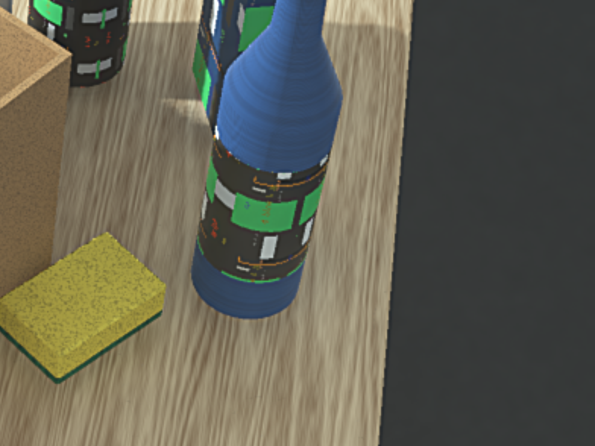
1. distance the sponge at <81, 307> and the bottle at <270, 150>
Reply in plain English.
Close to 18 cm.
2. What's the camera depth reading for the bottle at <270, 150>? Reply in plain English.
Estimated at 136 cm.
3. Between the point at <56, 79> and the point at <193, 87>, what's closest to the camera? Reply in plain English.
It looks like the point at <56, 79> is nearer.
